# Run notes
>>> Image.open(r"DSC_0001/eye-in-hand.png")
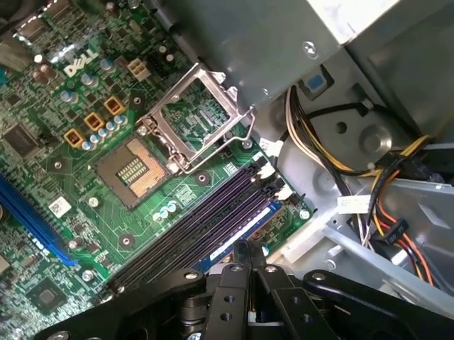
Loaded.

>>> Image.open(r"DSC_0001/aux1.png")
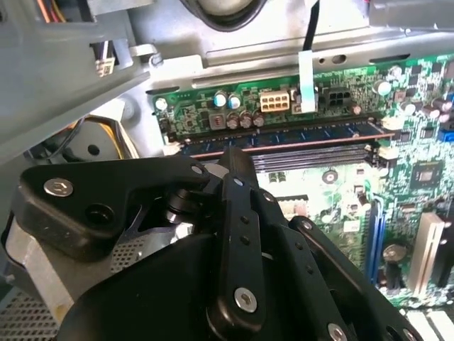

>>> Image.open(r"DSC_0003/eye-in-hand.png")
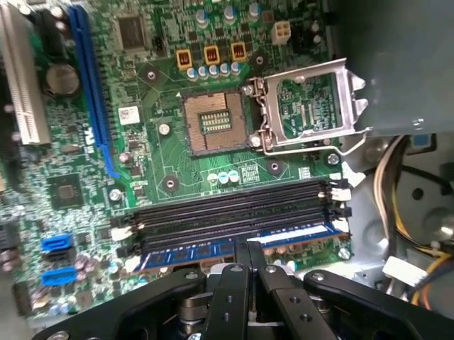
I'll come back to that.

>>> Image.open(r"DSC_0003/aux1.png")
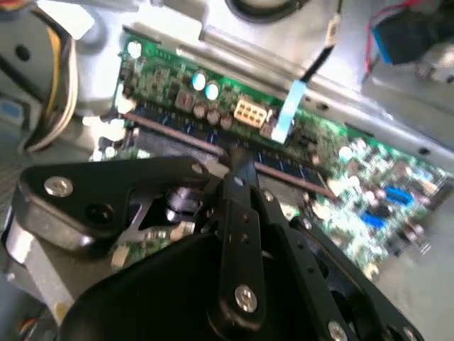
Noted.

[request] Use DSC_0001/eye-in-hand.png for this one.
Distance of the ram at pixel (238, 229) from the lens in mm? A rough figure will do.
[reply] 207 mm
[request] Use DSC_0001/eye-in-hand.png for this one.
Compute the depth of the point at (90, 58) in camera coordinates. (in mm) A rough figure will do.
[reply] 201 mm
